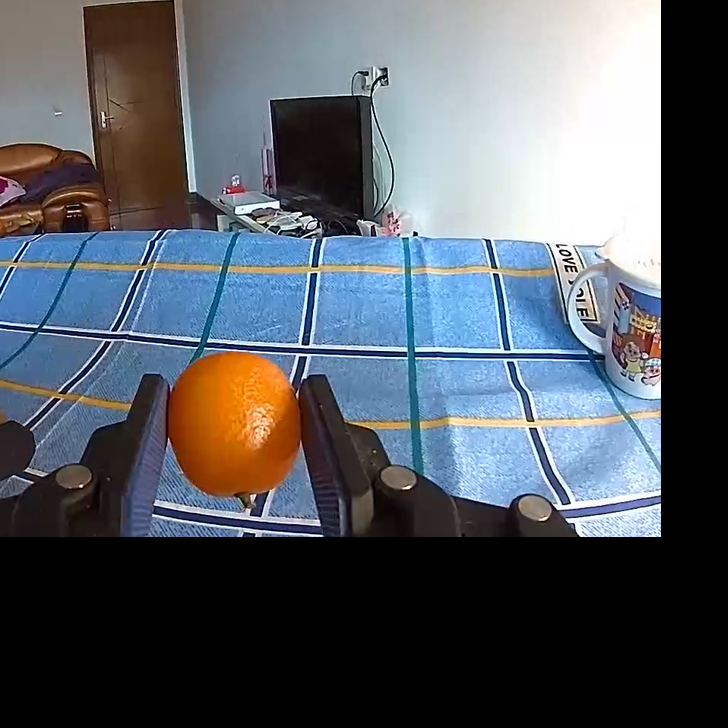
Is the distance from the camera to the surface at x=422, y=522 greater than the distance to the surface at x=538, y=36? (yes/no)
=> No
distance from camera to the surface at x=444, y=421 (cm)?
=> 26.5 centimetres
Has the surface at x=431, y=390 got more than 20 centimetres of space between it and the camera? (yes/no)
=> Yes
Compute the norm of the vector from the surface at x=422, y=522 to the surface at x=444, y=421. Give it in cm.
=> 20.7 centimetres
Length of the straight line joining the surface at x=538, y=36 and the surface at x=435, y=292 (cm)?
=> 104.5 centimetres
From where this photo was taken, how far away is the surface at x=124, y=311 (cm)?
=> 36.7 centimetres
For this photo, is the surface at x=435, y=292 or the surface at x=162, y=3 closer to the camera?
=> The surface at x=435, y=292
